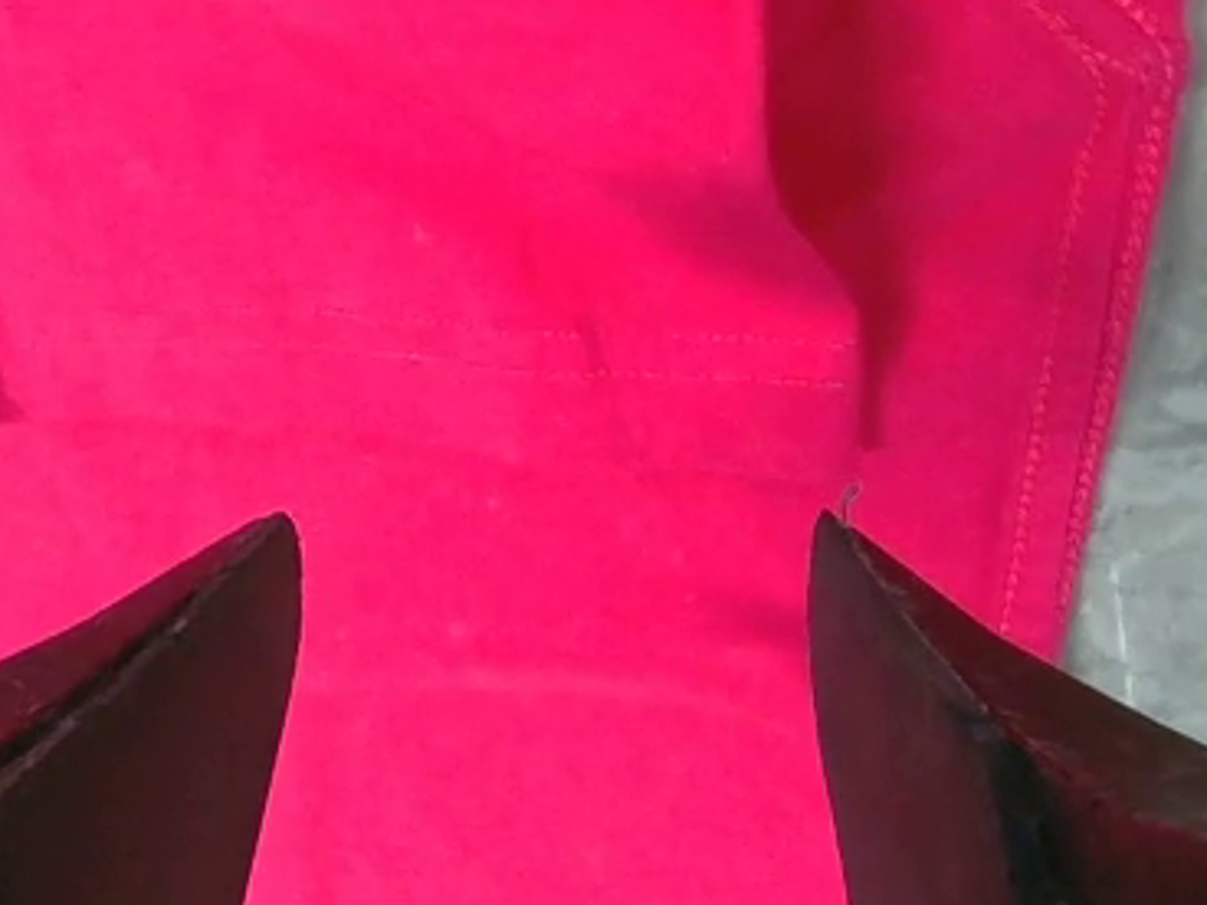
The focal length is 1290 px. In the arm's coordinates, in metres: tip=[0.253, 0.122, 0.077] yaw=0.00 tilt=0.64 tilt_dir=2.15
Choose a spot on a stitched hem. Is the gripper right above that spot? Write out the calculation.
Stitched hem: pixel (1110, 106)
Going straight down, the gripper lands at: (714, 383)
Offset right in the picture ~ 0.053 m
Offset up in the picture ~ 0.046 m
Picture right, in the arm's axes = (cos(yaw), sin(yaw)) = (cos(0.00), sin(0.00)) = (1.000, 0.000)
Picture up, in the arm's axes = (-sin(yaw), cos(yaw)) = (0.000, 1.000)
Move = offset right * picture right + offset up * picture up = 0.053 * (1.000, 0.000) + 0.046 * (0.000, 1.000) = (0.053, 0.046) m
Target = tip + move = (0.253, 0.122) + (0.053, 0.046) = (0.306, 0.168) m
Distance to move = sqrt(0.053**2 + 0.046**2) = 0.070 m
Lined up (within 0.02 m)? 0.070 >= 0.02, so no
